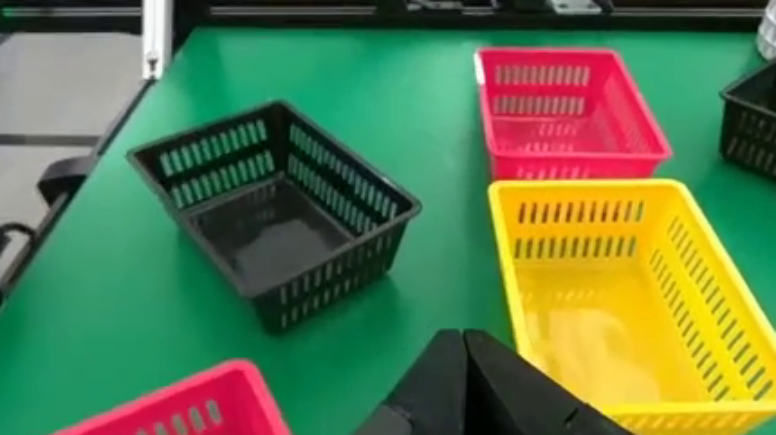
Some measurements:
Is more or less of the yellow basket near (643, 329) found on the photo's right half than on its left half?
more
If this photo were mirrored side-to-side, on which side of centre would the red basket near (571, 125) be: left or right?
left
